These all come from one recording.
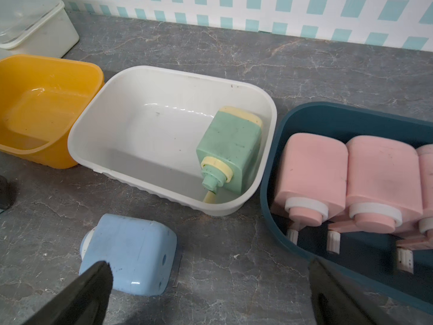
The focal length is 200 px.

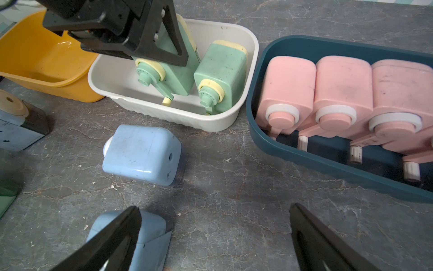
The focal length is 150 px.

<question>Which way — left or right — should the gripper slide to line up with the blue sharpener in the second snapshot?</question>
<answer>left</answer>
